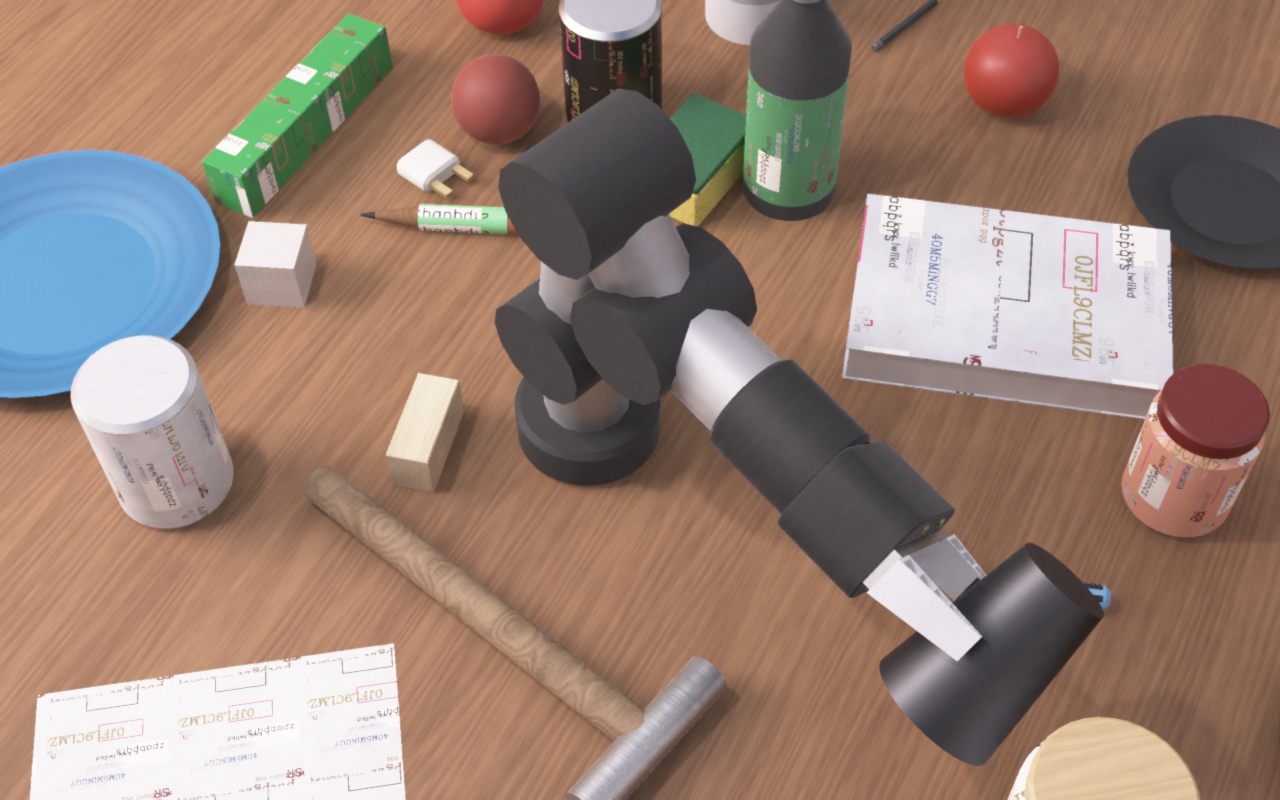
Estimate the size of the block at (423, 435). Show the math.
True size ≈ 7.4 cm
Opposite edges: (405, 486), (445, 378)
Size in pixels = √((445 - 405)² + (486 - 378)²) = 115 px
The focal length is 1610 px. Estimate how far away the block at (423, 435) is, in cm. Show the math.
Distance from the camera = focal length · true size / size in pixels = 1610 · 7.4 / 115 = 103.6 cm
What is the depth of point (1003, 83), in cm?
118.9
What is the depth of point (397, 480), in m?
1.03
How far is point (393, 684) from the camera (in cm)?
94.9
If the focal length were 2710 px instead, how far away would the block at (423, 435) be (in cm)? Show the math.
Distance from the camera = focal length · true size / size in pixels = 2710 · 7.4 / 115 = 174.4 cm
